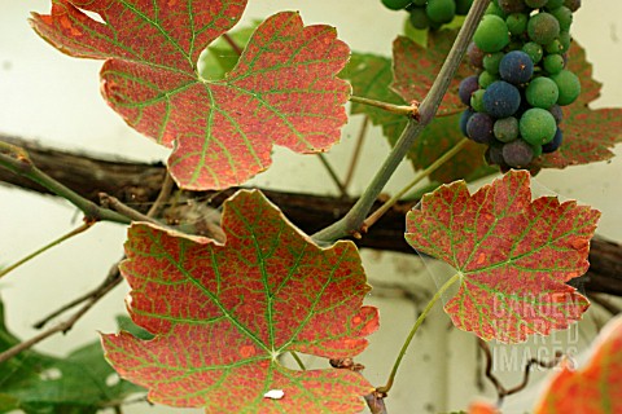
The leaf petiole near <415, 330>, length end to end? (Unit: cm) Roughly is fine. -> 5
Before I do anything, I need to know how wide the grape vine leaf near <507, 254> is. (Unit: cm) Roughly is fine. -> 6
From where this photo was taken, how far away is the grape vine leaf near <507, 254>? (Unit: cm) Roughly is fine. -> 39
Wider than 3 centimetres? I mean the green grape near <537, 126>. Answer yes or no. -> No.
